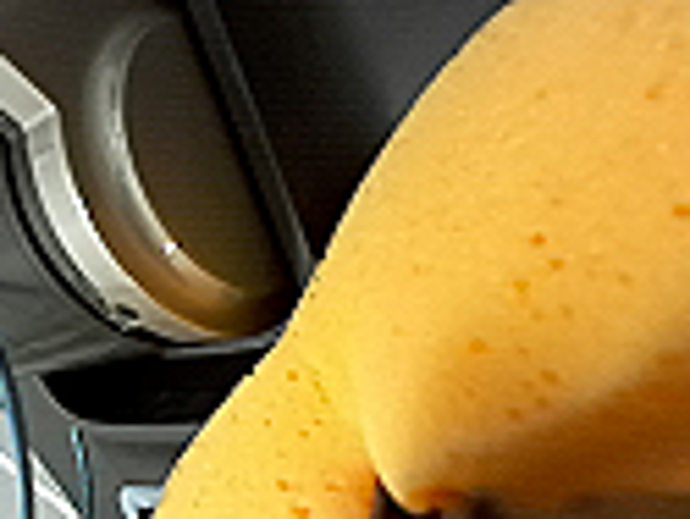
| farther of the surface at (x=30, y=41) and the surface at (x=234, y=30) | The surface at (x=234, y=30). |
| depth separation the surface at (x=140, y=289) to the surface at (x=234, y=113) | 0.025 metres. |
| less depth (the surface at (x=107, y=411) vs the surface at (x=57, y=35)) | The surface at (x=57, y=35). |
